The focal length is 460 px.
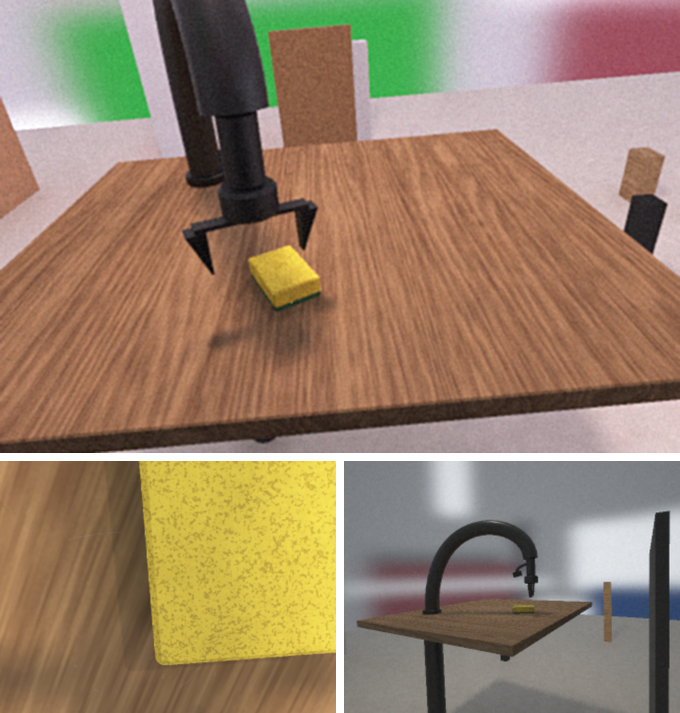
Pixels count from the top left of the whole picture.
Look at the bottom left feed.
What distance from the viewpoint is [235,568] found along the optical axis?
14.4 centimetres

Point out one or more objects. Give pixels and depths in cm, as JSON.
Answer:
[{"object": "sponge", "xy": [248, 491], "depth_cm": 13.7}]

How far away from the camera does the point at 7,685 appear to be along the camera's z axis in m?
0.181

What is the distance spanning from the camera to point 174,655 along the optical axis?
0.150 meters

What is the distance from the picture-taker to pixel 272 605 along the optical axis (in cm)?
14.8

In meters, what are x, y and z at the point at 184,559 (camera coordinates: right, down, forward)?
(0.005, -0.009, 0.142)

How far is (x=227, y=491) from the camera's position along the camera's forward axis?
0.449 feet

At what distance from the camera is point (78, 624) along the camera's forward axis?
0.577 ft

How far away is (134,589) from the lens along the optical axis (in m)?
0.174

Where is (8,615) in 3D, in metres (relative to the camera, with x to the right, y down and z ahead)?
(-0.061, 0.011, 0.173)

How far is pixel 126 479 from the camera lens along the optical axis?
0.162m
